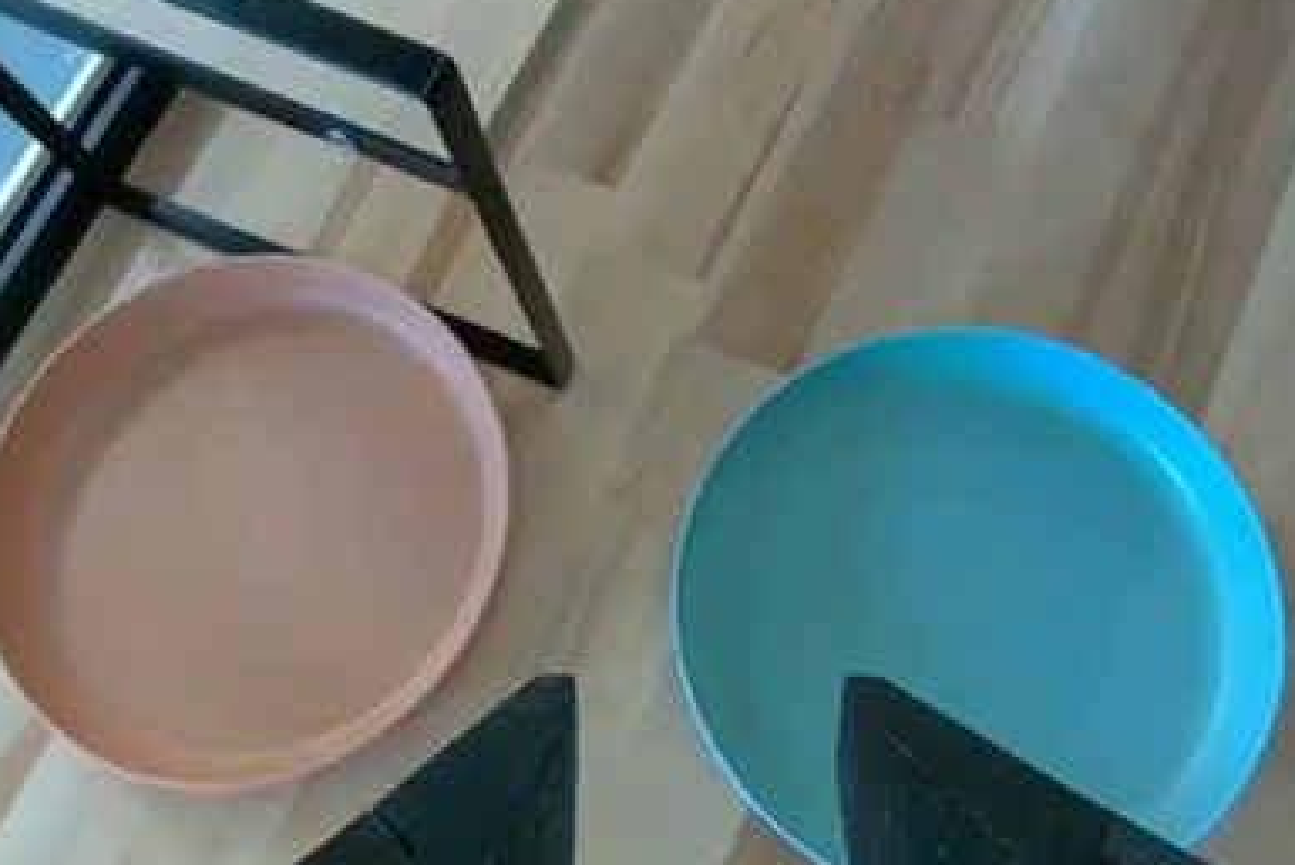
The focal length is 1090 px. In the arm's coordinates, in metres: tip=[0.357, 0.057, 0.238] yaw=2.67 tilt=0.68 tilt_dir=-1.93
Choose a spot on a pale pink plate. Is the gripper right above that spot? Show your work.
Pale pink plate: pixel (247, 496)
Where the gripper would land: (731, 847)
Gap right in the image ≈ -0.168 m
Gap up in the image ≈ 0.121 m
Image right, in the arm's axes = (cos(yaw), sin(yaw)) = (cos(2.67), sin(2.67)) = (-0.891, 0.454)
Image up, in the arm's axes = (-sin(yaw), cos(yaw)) = (-0.454, -0.891)
Move = gap right × image right + gap up × image up = -0.168 × (-0.891, 0.454) + 0.121 × (-0.454, -0.891) = (0.095, -0.184) m
Goal = tip + move = (0.357, 0.057) + (0.095, -0.184) = (0.452, -0.127) m
Length of the move = √(0.095² + (-0.184)²) = 0.207 m
Lined up (within 0.02 m)? 0.207 ≥ 0.02, so no
